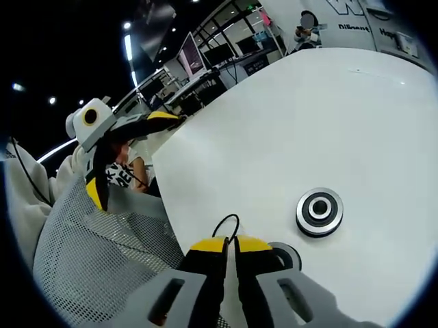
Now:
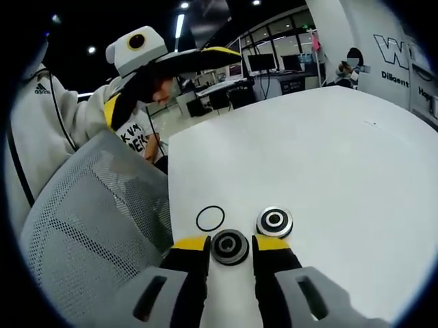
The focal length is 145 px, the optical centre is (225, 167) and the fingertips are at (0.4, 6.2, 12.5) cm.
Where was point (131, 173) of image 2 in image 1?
[124, 212]
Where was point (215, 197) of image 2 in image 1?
[226, 206]
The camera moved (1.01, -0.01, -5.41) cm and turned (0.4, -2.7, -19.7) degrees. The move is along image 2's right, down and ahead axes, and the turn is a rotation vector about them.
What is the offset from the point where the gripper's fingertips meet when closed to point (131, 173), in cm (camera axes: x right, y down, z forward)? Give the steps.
Match in image 1: (124, 212)
Lens distortion: too large to triangulate
Estimated depth ≈ 24.5 cm
Right of the camera ≈ -18.8 cm
Down from the camera ≈ 1.2 cm
Offset = (right, down, depth) - fingertips = (-18.8, 1.2, 24.5) - (0.4, 6.2, 12.5) = (-19.2, -5.0, 12.0) cm
Between the fingers? no
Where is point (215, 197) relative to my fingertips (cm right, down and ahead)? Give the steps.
Match in image 1: (226, 206)
Lens distortion: small
With the camera's turn undone = (226, 206) rotated by (-0.4, 2.7, 19.7) degrees = (219, 206)
Disparity in y = 206 - 197 = 9 px, too small to triangulate
Estimated depth ≈ 22.8 cm
Right of the camera = (x - centre x) · depth / focal length = (215 - 225) · 22.8 / 145 = -1.6 cm
Down from the camera = (y - centre y) · depth / focal length = (197 - 167) · 22.8 / 145 = 4.7 cm
Offset = (right, down, depth) - fingertips = (-1.6, 4.7, 22.8) - (0.4, 6.2, 12.5) = (-2.0, -1.5, 10.3) cm
Between the fingers? no
